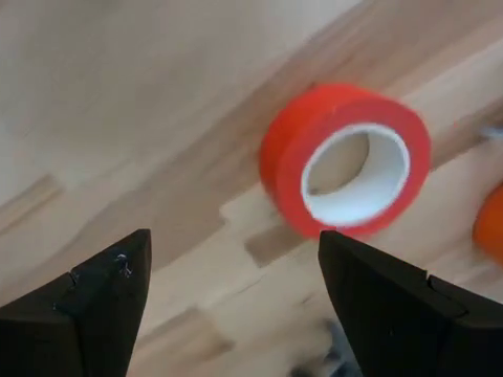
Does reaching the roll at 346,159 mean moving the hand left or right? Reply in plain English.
Relative to the gripper, the roll at 346,159 is on the right.

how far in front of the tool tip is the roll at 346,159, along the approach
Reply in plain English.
Along the gripper's pointing direction, the roll at 346,159 lies ahead of the fingertips by 64 mm.

